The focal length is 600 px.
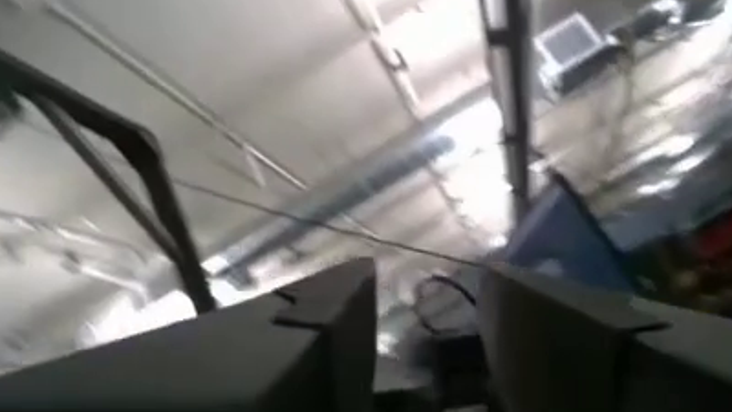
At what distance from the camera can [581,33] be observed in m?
3.426

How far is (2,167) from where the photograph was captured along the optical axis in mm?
2683

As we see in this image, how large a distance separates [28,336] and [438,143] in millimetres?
2881

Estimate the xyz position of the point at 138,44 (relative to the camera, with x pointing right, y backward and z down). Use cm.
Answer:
(-95.6, -248.0, -67.6)

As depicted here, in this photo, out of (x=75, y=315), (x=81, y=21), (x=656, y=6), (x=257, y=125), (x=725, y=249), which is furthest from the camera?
(x=725, y=249)

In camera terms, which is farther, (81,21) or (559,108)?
(559,108)

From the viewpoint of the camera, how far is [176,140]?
3089 mm

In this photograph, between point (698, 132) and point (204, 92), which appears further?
point (698, 132)

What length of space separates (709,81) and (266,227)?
338.8 centimetres

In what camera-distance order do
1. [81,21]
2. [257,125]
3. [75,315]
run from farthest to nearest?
1. [75,315]
2. [257,125]
3. [81,21]

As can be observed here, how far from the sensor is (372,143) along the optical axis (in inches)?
151.32

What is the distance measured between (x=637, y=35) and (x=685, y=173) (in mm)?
1614

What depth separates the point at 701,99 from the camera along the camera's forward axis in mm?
4561

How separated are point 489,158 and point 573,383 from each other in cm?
411.9

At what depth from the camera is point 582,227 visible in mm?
1085

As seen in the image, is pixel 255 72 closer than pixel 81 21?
No

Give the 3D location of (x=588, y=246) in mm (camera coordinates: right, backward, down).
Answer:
(403, -1073, 73)

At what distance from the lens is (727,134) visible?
181.06 inches

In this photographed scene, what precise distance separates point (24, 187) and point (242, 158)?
3.645 feet

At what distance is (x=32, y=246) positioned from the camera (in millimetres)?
3178

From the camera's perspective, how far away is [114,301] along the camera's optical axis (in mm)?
3916

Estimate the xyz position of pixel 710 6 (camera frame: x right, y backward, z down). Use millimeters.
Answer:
(2060, -3452, -1191)

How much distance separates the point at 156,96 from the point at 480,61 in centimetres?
182.6
